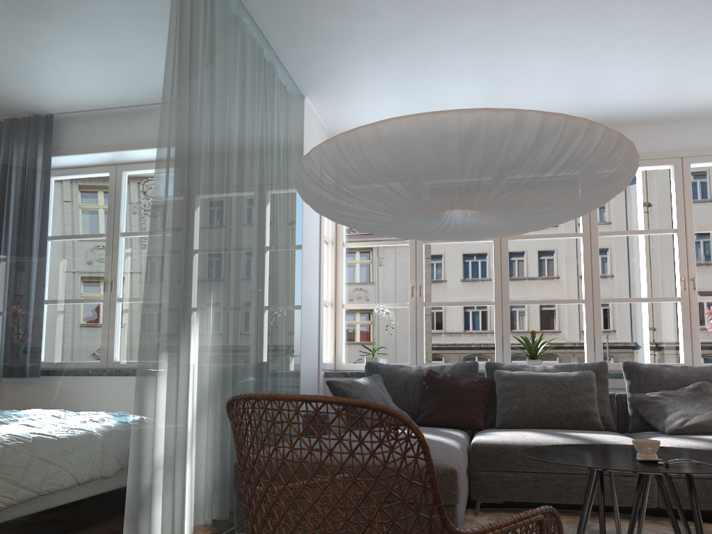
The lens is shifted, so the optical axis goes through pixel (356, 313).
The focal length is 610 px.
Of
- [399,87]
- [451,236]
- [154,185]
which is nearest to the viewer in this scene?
[154,185]

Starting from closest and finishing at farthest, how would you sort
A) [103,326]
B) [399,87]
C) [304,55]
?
1. [103,326]
2. [304,55]
3. [399,87]

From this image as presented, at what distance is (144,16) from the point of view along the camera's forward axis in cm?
238

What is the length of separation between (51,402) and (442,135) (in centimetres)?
150

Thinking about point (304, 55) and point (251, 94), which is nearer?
point (251, 94)

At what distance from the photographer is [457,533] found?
4.03 ft

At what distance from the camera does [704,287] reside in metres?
48.4

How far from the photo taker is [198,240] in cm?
279

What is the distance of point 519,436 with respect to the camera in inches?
139

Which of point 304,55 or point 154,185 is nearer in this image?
point 154,185

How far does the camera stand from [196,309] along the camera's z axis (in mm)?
2755

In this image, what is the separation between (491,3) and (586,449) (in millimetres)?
2402

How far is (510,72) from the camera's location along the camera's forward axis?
4.10 meters

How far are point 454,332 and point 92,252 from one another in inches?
2365

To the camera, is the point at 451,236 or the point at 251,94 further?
the point at 251,94

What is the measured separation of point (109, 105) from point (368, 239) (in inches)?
2470

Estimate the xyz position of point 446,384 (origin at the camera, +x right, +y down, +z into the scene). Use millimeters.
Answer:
(613, 487, 4185)

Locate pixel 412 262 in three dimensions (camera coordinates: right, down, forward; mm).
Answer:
(472, -423, 5125)

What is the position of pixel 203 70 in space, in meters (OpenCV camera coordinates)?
(-0.71, -1.13, 2.87)

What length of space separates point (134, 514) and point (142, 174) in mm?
1269

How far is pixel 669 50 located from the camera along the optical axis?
3.81 meters

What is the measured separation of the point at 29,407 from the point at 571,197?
2048mm

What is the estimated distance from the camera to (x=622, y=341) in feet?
175
